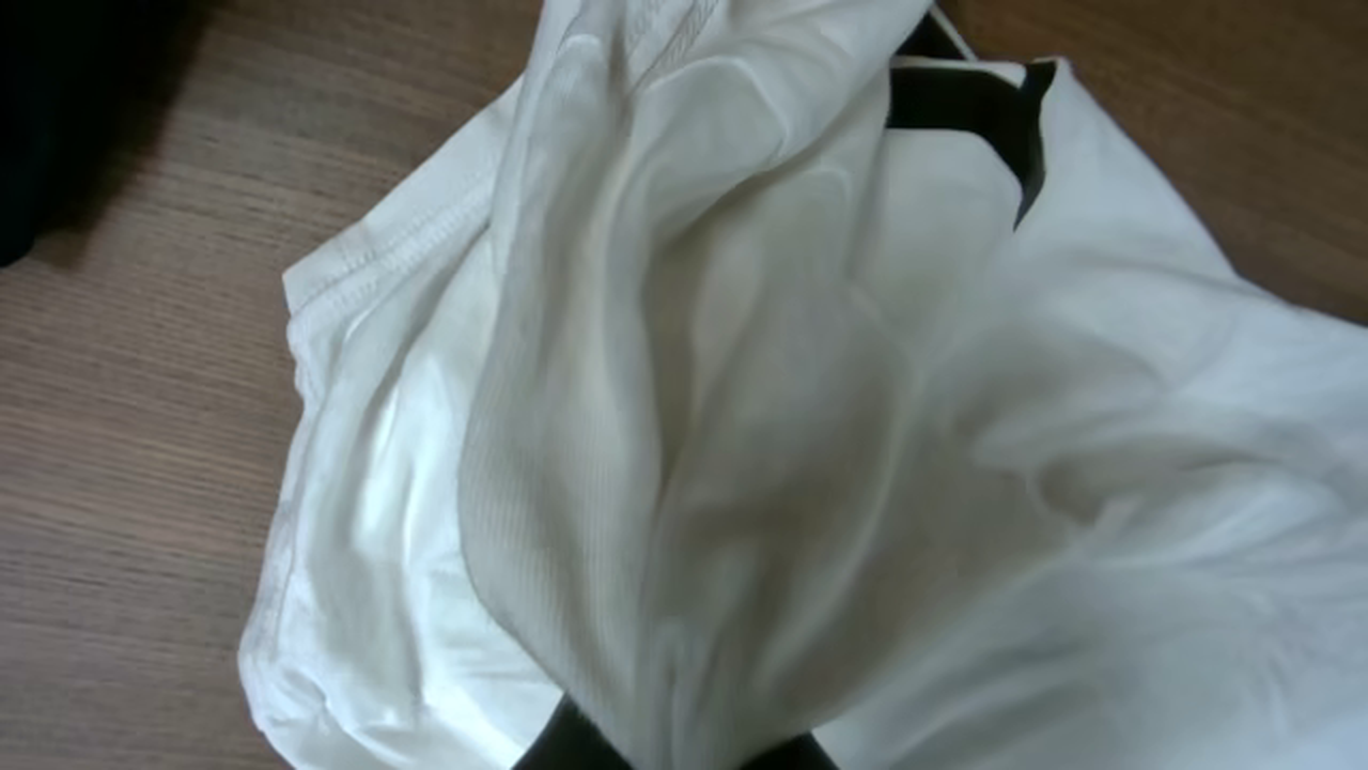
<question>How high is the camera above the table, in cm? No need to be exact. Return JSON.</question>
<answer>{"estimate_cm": 21}</answer>
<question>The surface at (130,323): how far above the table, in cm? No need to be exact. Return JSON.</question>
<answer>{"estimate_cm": 0}</answer>
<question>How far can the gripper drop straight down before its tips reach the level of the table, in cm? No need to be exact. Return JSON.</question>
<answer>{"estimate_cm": 13}</answer>
